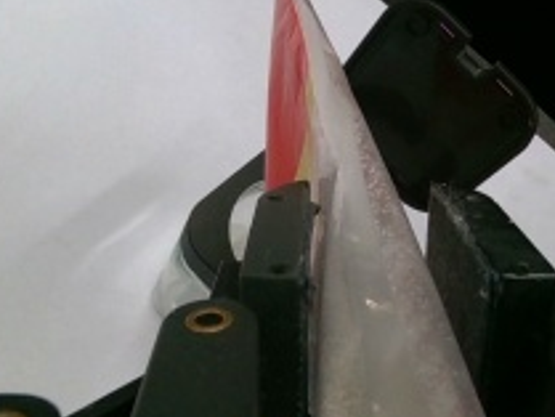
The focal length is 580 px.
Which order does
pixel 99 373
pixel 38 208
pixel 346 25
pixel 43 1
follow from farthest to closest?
1. pixel 346 25
2. pixel 43 1
3. pixel 38 208
4. pixel 99 373

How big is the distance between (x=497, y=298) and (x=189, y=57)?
0.312m

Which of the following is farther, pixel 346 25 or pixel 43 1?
pixel 346 25

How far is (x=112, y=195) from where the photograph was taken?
303 millimetres

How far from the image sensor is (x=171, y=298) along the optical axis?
262 millimetres

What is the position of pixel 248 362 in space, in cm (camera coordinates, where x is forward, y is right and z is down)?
(6.8, -0.3, 1.8)

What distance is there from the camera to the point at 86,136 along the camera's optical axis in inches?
12.29

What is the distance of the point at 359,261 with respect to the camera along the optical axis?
8.8cm

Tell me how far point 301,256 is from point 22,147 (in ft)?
0.827

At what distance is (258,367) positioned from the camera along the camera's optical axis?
67mm

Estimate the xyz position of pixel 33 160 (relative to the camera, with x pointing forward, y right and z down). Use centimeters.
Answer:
(29.6, -12.1, -2.4)

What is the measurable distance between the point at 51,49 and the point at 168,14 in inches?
3.02

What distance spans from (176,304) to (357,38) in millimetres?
248

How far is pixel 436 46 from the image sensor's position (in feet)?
0.681

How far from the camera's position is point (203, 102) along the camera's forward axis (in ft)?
1.143

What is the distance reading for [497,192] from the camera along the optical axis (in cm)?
40.0

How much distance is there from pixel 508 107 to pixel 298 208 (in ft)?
0.446

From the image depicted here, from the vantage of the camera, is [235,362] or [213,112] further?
[213,112]

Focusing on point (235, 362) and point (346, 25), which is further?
point (346, 25)

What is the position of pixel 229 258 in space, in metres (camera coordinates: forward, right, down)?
(0.217, -0.017, 0.019)

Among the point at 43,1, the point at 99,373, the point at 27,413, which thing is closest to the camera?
the point at 27,413

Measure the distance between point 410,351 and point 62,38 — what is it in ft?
1.027

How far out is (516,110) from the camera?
20.2 cm
